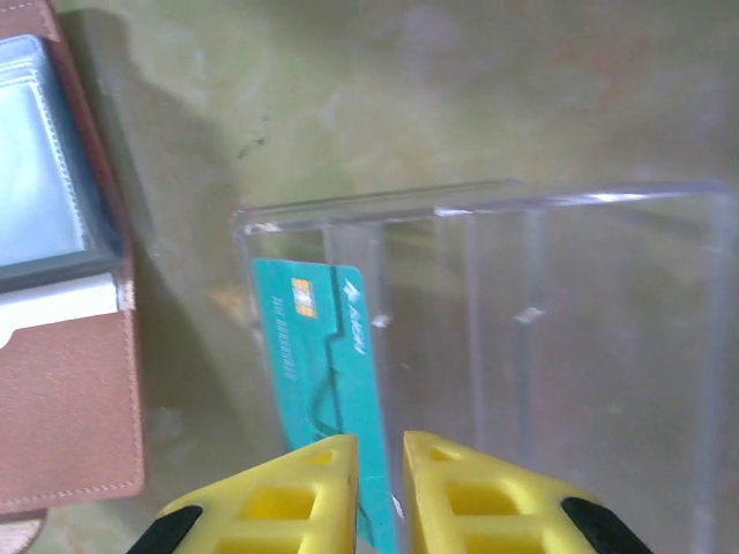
Carrying the teal credit card to the card holder at (71,404) means a horizontal move to the left in the frame.
Sliding the teal credit card over to the card holder at (71,404) would move it in the image in this vertical direction: down.
